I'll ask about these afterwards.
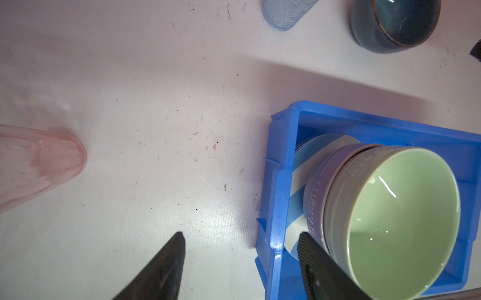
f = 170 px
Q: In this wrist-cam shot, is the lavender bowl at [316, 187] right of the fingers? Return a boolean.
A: True
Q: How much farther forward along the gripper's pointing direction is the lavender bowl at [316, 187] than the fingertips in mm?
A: 95 mm.
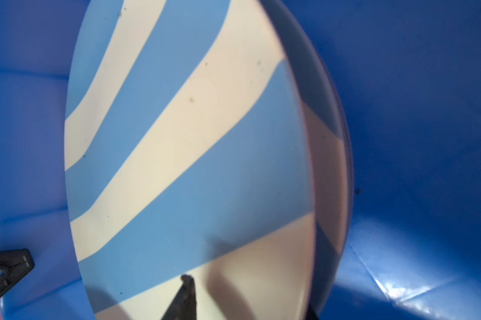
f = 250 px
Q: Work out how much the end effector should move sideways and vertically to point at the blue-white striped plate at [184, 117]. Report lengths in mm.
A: Left: 21 mm, up: 50 mm.
